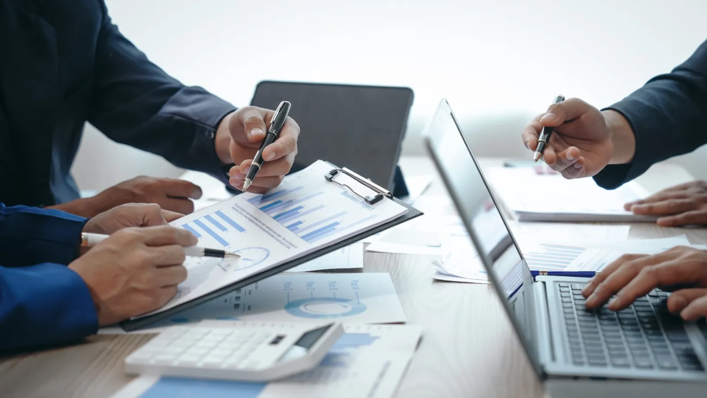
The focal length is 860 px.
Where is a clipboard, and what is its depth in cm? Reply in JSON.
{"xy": [296, 261], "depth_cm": 75.4}
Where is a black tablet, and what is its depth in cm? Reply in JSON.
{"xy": [345, 124], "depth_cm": 114.4}
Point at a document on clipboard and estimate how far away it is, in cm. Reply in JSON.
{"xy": [280, 230], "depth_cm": 79.8}
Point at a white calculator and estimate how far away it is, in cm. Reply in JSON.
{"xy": [235, 350], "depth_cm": 65.9}
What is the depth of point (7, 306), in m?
0.68
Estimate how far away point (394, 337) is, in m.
0.71
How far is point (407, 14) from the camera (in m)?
1.52
